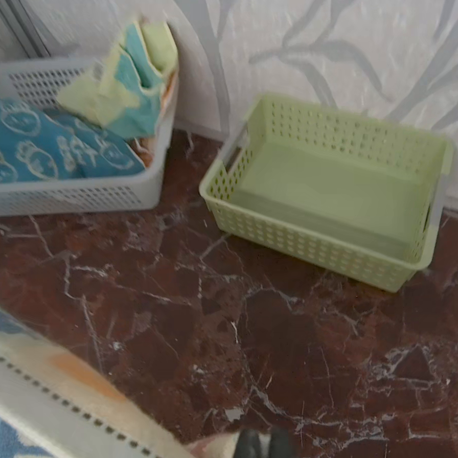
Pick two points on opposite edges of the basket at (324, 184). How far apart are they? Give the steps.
Physical span ≈ 22.0 cm
Opposite edges: (305, 260), (344, 111)
Span in the image = √((344 − 305)² + (260 − 111)²) = 154 px
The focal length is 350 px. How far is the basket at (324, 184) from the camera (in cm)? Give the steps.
Depth = focal length × physical span ÷ span in the image = 350 × 22.0 ÷ 154 = 50.0 cm
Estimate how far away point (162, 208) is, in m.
0.553
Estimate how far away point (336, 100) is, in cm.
51.0
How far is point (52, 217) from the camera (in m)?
0.557
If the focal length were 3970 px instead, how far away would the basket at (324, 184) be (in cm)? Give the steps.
Depth = focal length × physical span ÷ span in the image = 3970 × 22.0 ÷ 154 = 567.1 cm
